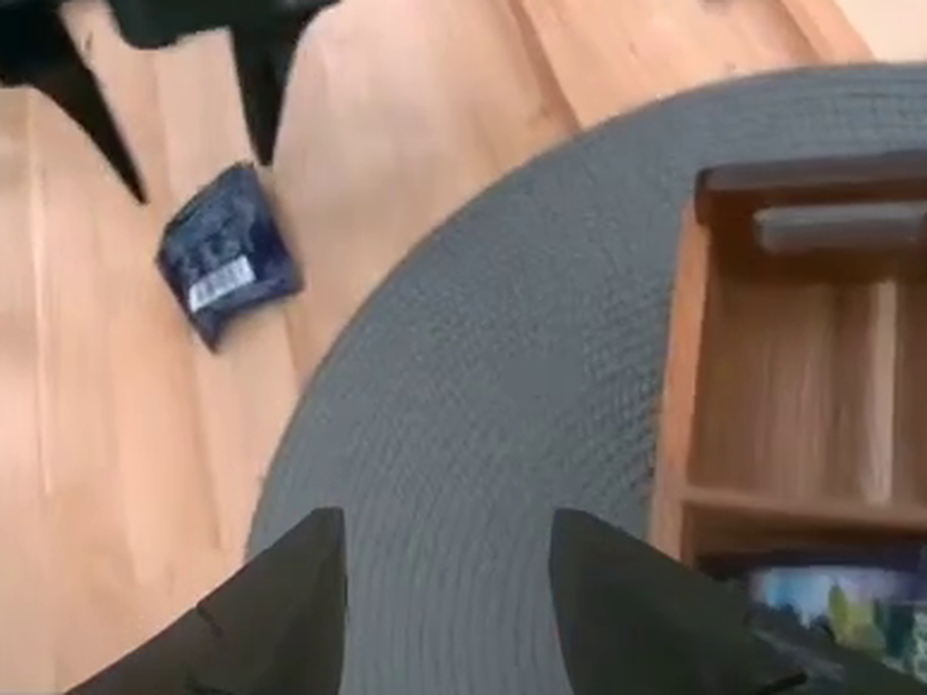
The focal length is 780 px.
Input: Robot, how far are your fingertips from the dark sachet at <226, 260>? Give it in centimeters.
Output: ~25.1 centimeters
